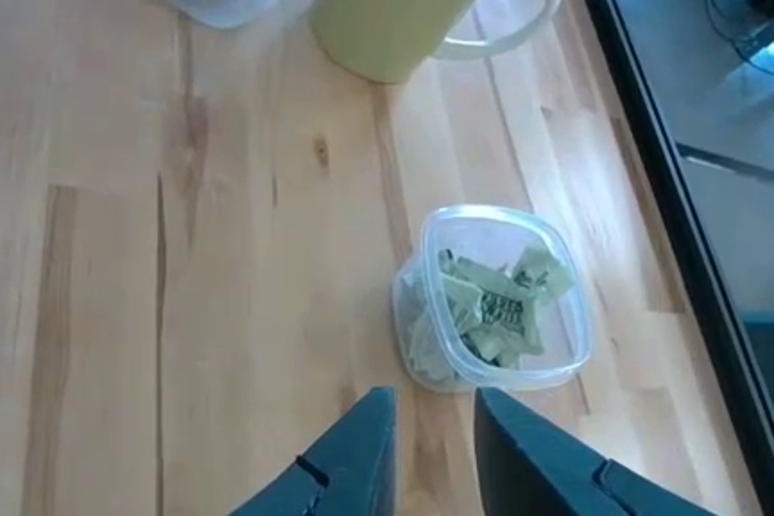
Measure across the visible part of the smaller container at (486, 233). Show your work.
Physical span ≈ 9.2 cm
Edge pixels: (392, 299), (582, 295)
Apparent span = √((582 − 392)² + (299 − 295)²) = 190 px
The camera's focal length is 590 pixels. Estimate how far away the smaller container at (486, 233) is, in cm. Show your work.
Depth = focal length × physical span ÷ apparent span = 590 × 9.2 ÷ 190 = 28.6 cm
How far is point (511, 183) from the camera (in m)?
0.380
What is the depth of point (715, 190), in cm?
220.8
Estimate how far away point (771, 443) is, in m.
0.371
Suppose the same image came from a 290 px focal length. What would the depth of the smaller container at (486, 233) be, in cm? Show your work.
Depth = focal length × physical span ÷ apparent span = 290 × 9.2 ÷ 190 = 14.0 cm
